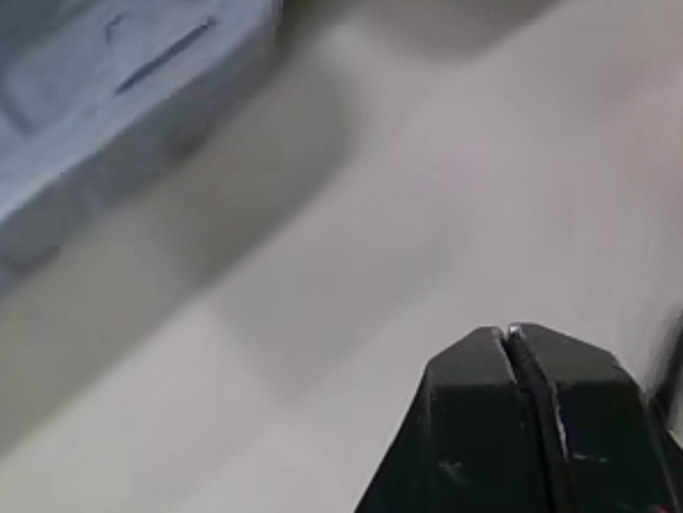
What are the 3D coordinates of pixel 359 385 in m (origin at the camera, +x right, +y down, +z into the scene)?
(0.003, 0.017, 0.123)

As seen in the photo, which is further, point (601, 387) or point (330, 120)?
point (330, 120)

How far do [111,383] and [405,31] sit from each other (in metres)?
0.067

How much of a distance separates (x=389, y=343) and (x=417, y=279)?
0.033 feet

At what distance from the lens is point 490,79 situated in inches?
5.38

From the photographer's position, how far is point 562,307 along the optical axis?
12.5cm

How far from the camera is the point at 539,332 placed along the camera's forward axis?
9.2 cm

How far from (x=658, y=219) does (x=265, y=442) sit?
64 mm

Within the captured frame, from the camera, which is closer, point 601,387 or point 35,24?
point 601,387

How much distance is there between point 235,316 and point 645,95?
70mm

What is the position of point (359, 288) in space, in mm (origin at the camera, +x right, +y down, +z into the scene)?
(3, 5, 127)

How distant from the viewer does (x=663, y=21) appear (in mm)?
139

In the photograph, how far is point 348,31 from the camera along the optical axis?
5.47 inches

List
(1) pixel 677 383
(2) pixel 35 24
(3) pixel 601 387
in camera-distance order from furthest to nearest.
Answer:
(2) pixel 35 24 → (1) pixel 677 383 → (3) pixel 601 387

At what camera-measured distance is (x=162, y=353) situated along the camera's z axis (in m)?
0.125

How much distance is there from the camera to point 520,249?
128 mm

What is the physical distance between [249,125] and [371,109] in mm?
18

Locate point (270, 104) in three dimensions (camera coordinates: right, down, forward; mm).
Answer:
(-10, -22, 135)

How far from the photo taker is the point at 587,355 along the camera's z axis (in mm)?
82

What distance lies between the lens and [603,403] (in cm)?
7.2

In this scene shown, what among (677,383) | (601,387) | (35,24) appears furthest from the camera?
(35,24)
